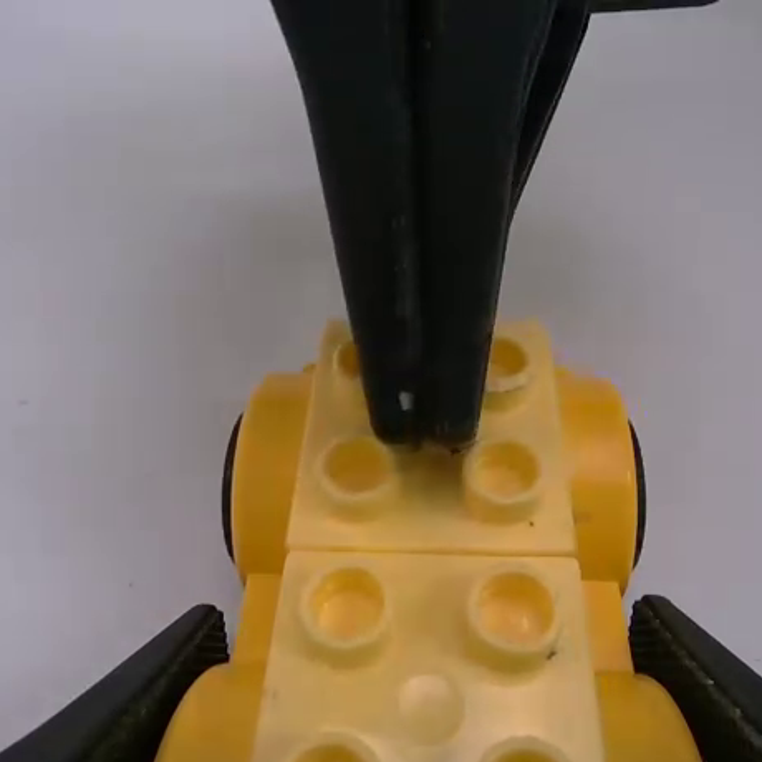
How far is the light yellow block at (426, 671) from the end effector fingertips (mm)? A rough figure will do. 35 millimetres.
